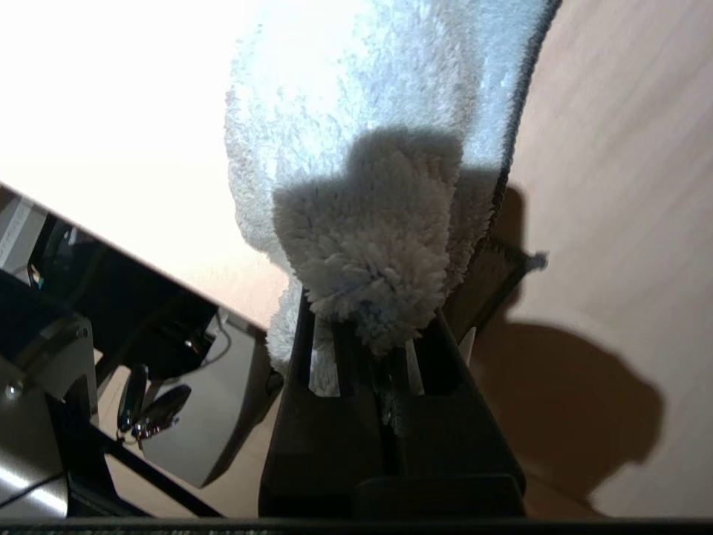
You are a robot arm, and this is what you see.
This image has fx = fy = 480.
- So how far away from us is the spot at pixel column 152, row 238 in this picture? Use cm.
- 19.5 cm.
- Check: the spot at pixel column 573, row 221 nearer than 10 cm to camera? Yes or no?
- No.
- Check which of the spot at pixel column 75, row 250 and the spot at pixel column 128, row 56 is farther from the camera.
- The spot at pixel column 75, row 250.
